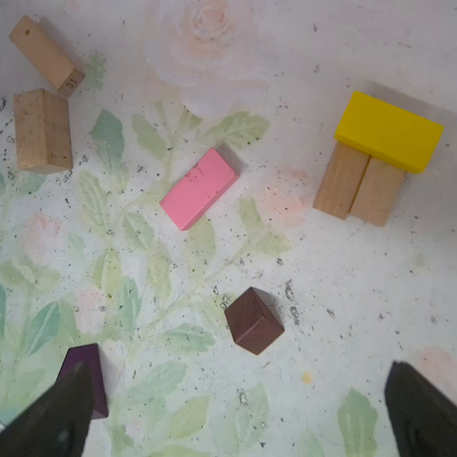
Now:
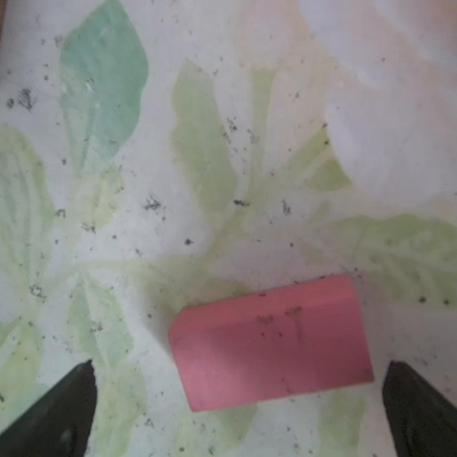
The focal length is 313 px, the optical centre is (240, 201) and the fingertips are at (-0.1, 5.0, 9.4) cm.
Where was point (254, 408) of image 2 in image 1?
[212, 229]
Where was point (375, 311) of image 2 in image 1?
[234, 157]
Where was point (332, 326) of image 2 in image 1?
[211, 162]
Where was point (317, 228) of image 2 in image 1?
[199, 141]
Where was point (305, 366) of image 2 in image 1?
[210, 183]
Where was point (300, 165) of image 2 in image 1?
[183, 123]
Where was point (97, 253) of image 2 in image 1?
[127, 200]
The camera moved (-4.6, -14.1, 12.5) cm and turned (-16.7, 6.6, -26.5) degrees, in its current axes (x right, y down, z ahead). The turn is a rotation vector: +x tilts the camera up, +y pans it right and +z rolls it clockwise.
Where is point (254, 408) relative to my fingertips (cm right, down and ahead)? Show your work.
Same point in image 1: (212, 229)
Lens distortion: small
Corrected for the turn = (212, 229) rotated by (16.7, -6.6, 26.5) degrees = (187, 115)
Disparity in y = 115 - 408 = -293 px
Pixels from centre = 115 - 201 = -86 px
Depth = (focal length * move down - pixels from centre * move ahead) / disparity = (313 * (-14.1) - (-86) * 12.5) / (-293) = (-4413.3 - (-1075)) / (-293) = -3338.3 / (-293) = 11.4 cm
Right of the camera ≈ 0.5 cm
Down from the camera ≈ 7.0 cm
Offset = (right, down, depth) - fingertips = (0.5, 7.0, 11.4) - (-0.1, 5.0, 9.4) = (0.6, 2.0, 2.0) cm
Between the fingers? no
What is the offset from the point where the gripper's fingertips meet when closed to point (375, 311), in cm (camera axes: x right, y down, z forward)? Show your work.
Same point in image 1: (234, 157)
Lens distortion: small
Corrected for the turn = (234, 157) rotated by (16.7, -6.6, 26.5) degrees = (241, 53)
Disparity in y = 53 - 311 = -258 px
Pixels from centre = 53 - 201 = -148 px
Depth = (focal length * move down - pixels from centre * move ahead) / disparity = (313 * (-14.1) - (-148) * 12.5) / (-258) = (-4413.3 - (-1850)) / (-258) = -2563.3 / (-258) = 9.9 cm
Right of the camera ≈ 4.3 cm
Down from the camera ≈ 3.2 cm
Offset = (right, down, depth) - fingertips = (4.3, 3.2, 9.9) - (-0.1, 5.0, 9.4) = (4.4, -1.8, 0.5) cm
Between the fingers? maybe
